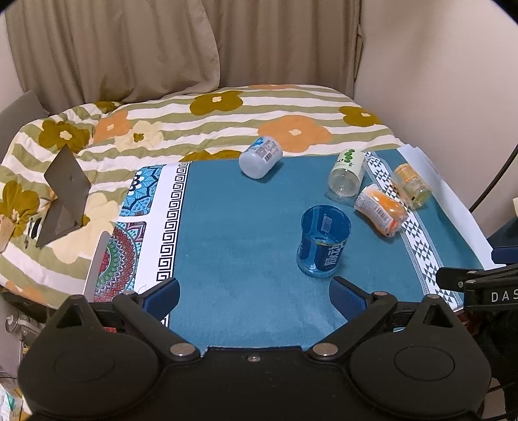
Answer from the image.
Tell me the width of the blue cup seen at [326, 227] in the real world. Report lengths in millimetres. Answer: 54 millimetres.
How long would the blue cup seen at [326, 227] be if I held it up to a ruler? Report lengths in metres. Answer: 0.101 metres.
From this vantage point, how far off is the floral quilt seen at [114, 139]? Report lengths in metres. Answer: 0.964 metres.
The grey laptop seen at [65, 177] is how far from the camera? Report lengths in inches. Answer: 23.8 inches.
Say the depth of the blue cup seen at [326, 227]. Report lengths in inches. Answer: 13.2 inches.
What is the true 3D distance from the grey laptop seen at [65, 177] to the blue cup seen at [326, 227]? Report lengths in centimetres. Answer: 79.0 centimetres.
